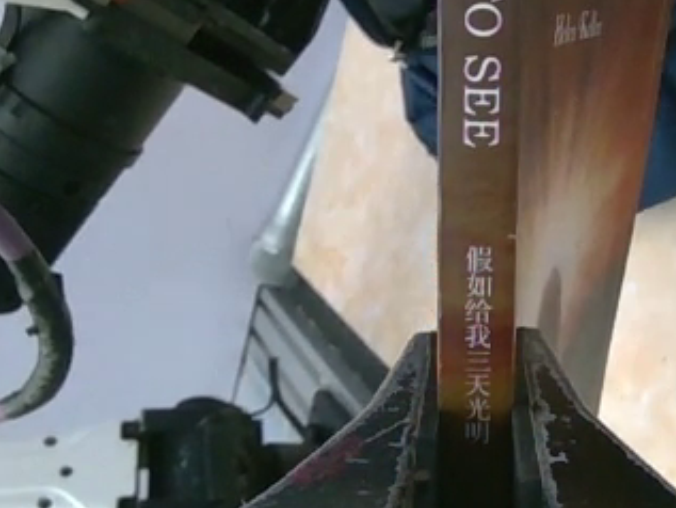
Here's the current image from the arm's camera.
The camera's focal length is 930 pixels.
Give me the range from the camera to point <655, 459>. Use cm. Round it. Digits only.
37

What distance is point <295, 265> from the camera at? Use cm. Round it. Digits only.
83

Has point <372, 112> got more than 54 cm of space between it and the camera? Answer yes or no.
Yes

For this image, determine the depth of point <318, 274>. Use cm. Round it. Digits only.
77

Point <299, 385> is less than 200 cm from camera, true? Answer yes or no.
Yes

